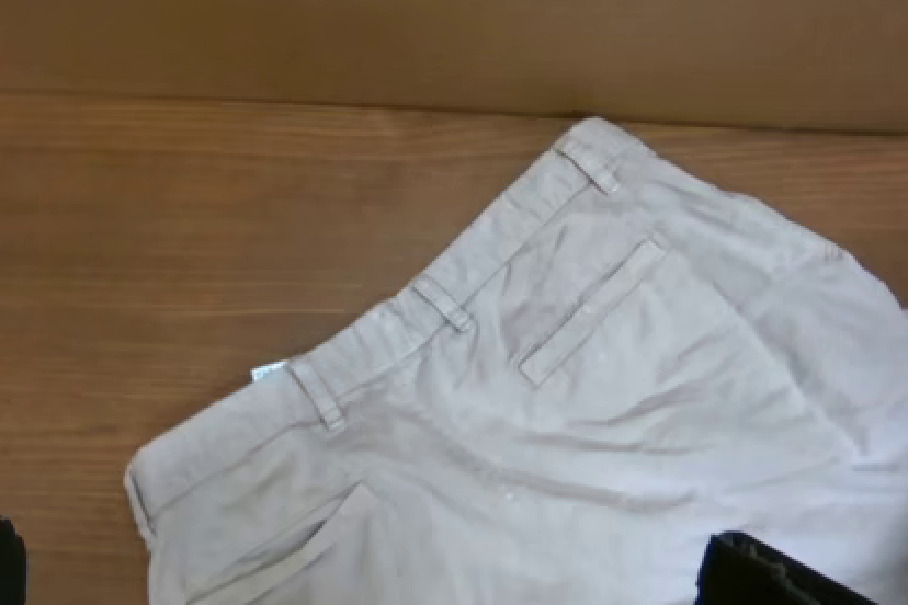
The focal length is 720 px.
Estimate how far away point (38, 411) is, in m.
0.484
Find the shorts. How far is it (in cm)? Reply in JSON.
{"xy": [641, 380], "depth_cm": 48.4}
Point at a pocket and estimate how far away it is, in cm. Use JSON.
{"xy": [608, 292], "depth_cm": 50.2}
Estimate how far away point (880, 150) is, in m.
0.532
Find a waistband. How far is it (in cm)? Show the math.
Location: (297, 400)
Edge pixels: (136, 517), (639, 142)
Span in pixels = sqrt((639 - 136)^2 + (517 - 142)^2) = 627 px
Real span: about 44.6 cm
Distance from the camera = focal length * real span / span in pixels = 720 * 44.6 / 627 = 51.2 cm
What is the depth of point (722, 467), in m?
0.465
